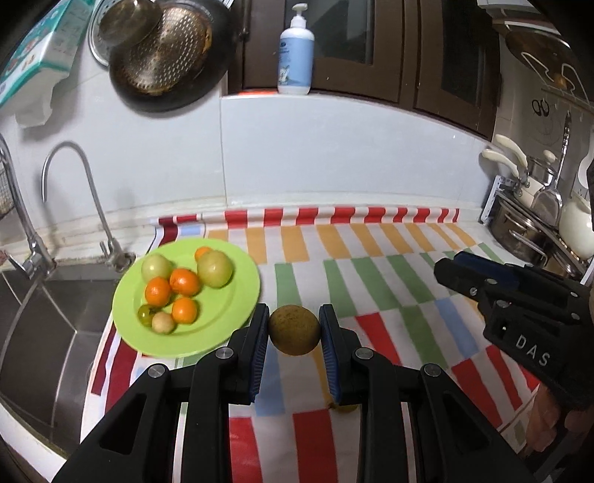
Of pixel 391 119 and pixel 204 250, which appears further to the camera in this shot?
pixel 391 119

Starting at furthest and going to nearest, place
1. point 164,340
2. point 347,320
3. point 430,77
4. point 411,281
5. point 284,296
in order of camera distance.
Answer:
point 430,77
point 411,281
point 284,296
point 347,320
point 164,340

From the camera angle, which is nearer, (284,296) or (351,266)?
(284,296)

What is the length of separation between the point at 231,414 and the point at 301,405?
0.070m

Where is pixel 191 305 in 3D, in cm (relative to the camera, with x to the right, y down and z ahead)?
(-12.6, 7.6, 24.6)

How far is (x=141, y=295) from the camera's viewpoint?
0.270 meters

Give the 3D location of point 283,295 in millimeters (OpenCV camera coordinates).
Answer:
(-18, 73, 303)

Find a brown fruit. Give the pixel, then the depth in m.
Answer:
(294,330), 0.100 m

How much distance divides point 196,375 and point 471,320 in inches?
14.82

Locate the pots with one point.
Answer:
(520,229)

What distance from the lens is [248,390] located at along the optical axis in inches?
2.35

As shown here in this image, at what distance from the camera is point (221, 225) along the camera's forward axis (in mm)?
430

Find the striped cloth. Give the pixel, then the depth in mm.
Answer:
[371, 282], 332 mm

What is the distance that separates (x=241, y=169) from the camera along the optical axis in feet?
1.296

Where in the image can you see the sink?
[47,316]

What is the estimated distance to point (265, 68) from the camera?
0.346 m

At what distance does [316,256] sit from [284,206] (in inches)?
4.71

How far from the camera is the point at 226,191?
1.356 ft

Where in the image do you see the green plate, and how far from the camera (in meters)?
[237,312], 0.258 meters

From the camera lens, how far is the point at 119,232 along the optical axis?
389 millimetres

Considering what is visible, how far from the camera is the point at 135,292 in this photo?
26.8 cm

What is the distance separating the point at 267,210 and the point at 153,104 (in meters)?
0.288
